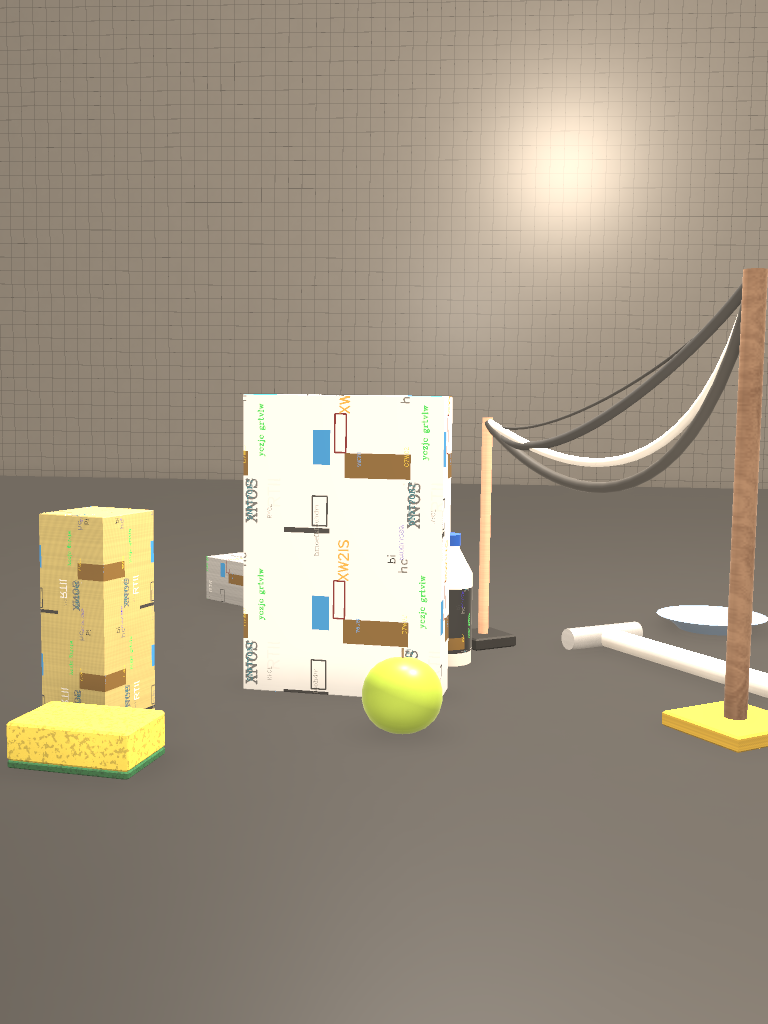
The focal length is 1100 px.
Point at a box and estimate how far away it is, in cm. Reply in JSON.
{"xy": [97, 606], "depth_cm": 97.1}
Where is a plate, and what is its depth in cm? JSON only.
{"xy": [703, 617], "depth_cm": 157.5}
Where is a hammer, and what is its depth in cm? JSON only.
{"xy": [656, 652], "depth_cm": 130.4}
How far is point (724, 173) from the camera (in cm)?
403.1
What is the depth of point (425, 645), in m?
1.132
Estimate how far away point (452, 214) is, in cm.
411.6
